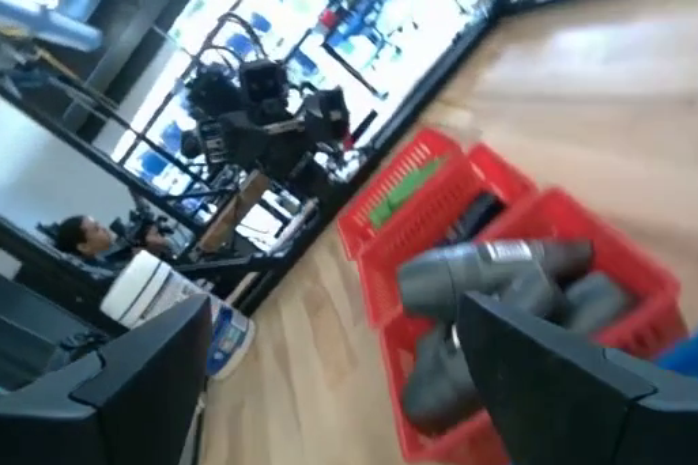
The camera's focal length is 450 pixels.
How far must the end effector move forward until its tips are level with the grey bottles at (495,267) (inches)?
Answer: About 5.0 inches along the axis.
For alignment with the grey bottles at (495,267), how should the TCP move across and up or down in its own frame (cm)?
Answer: Move 9.5 centimetres right and 4.1 centimetres down.
